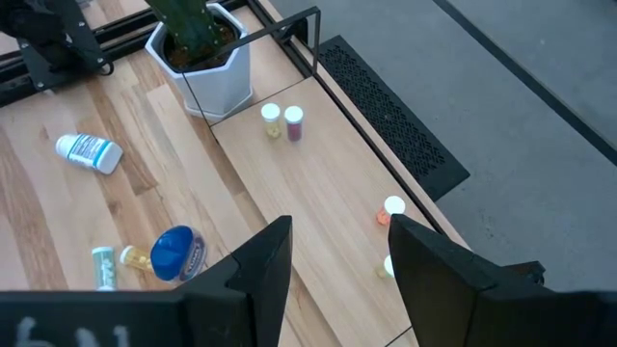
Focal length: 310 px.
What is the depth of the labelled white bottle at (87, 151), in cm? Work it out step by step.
True size ~ 4.9 cm
Edges: (83, 165), (93, 136)
Size in pixels = sqrt((93 - 83)**2 + (165 - 136)**2) = 31 px
Distance = focal length * true size / size in pixels = 310 * 4.9 / 31 = 49.0 cm
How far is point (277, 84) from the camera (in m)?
0.59
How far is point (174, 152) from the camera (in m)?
0.54
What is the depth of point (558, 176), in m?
1.47
